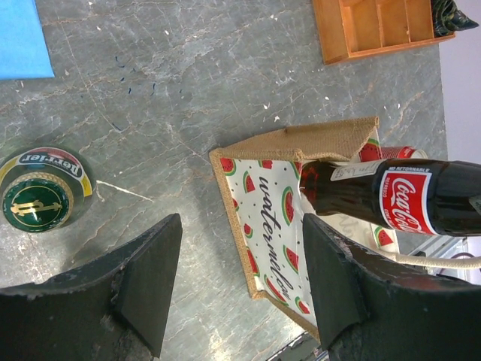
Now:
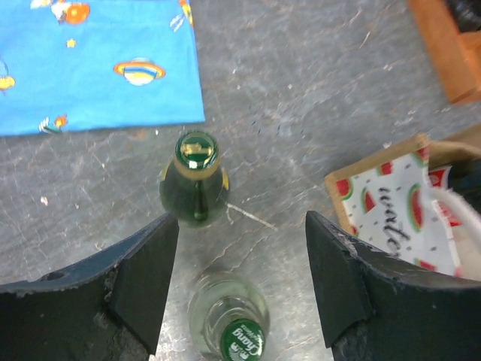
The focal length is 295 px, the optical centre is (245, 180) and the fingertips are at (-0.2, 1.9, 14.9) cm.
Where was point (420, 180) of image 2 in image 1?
[294, 188]
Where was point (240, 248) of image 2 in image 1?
[115, 226]
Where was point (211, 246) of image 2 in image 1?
[80, 228]
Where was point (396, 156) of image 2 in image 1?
[277, 158]
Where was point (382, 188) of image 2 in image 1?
[261, 177]
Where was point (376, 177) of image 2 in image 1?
[257, 167]
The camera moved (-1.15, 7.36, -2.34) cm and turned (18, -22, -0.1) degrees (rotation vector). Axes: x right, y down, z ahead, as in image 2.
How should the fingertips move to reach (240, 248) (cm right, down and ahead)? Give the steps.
Match in image 1: (115, 226)
Lens distortion: small
With the camera's turn undone = (115, 226) rotated by (-18, 22, 0.1) degrees = (230, 321)
Disparity in y = 321 - 248 = 73 px
Pixels from centre = 321 - 180 = 141 px
Depth = (focal length * move down - pixels from centre * move ahead) / disparity = (295 * 7.36 - 141 * (-2.34)) / 73 = (2171.2 - (-329.94)) / 73 = 2501.14 / 73 = 34.3 cm
Right of the camera = (x - centre x) * depth / focal length = (240 - 245) * 34.3 / 295 = -0.6 cm
Down from the camera = (y - centre y) * depth / focal length = (248 - 180) * 34.3 / 295 = 7.9 cm
From the fingertips = (right, down, depth) - fingertips = (-0.6, 7.9, 34.3) - (-0.2, 1.9, 14.9) = (-0.4, 6.0, 19.4) cm
Is that point where the fingertips would close? no
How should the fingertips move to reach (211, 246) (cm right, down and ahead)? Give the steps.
Match in image 1: (80, 228)
Lens distortion: small
With the camera's turn undone = (80, 228) rotated by (-18, 22, 0.1) degrees = (199, 319)
Disparity in y = 319 - 246 = 73 px
Pixels from centre = 319 - 180 = 139 px
Depth = (focal length * move down - pixels from centre * move ahead) / disparity = (295 * 7.36 - 139 * (-2.34)) / 73 = (2171.2 - (-325.26)) / 73 = 2496.46 / 73 = 34.2 cm
Right of the camera = (x - centre x) * depth / focal length = (211 - 245) * 34.2 / 295 = -3.9 cm
Down from the camera = (y - centre y) * depth / focal length = (246 - 180) * 34.2 / 295 = 7.7 cm
From the fingertips = (right, down, depth) - fingertips = (-3.9, 7.7, 34.2) - (-0.2, 1.9, 14.9) = (-3.7, 5.8, 19.3) cm
Is that point where the fingertips would close? no
